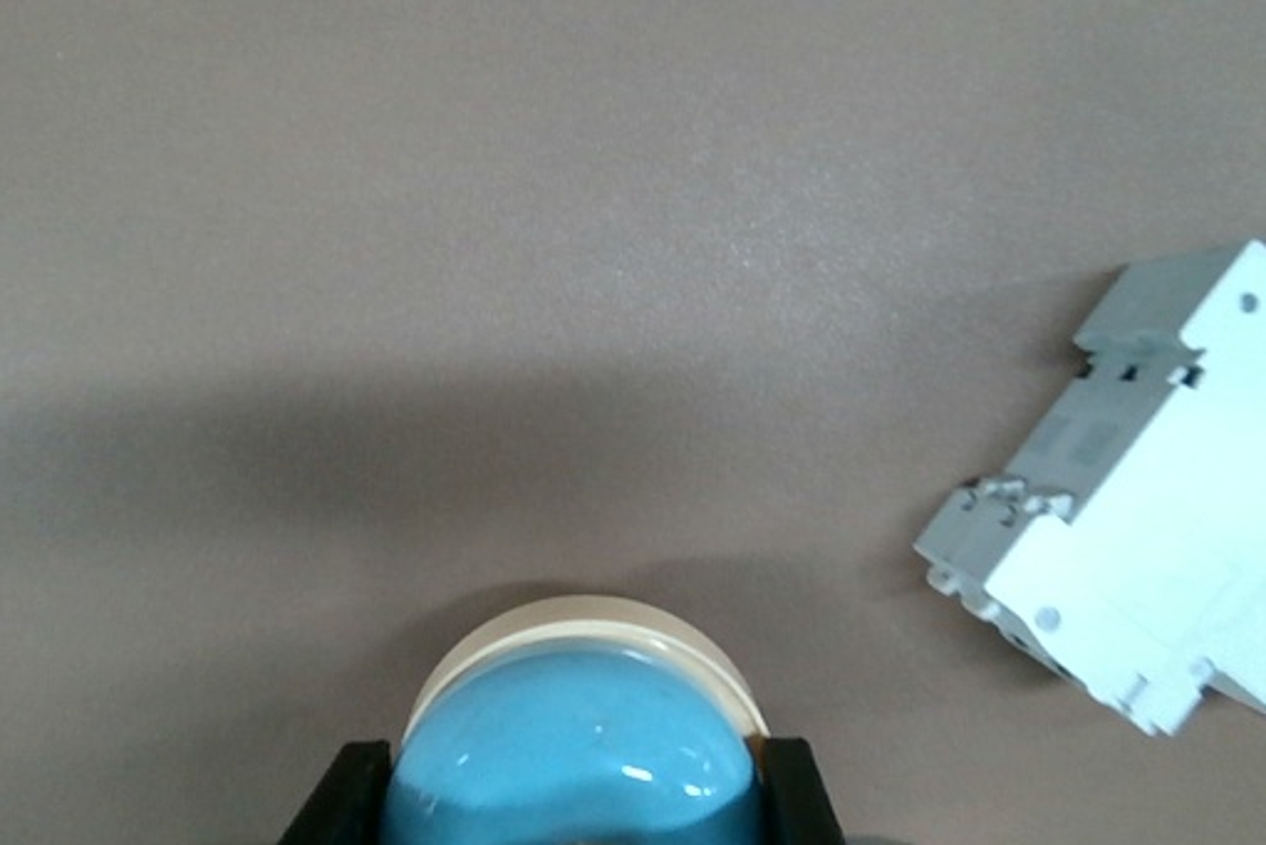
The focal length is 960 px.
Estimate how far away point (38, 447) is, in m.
0.178
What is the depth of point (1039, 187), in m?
0.185
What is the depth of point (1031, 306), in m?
0.187
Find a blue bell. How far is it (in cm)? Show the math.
Location: (578, 831)
Opposite edges: (385, 810), (761, 810)
Span in pixels = 761 - 385 = 376 px
Real span ~ 5.4 cm
Distance from the camera = focal length * real span / span in pixels = 960 * 5.4 / 376 = 13.8 cm
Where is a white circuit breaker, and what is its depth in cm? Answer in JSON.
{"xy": [1190, 496], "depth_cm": 15.7}
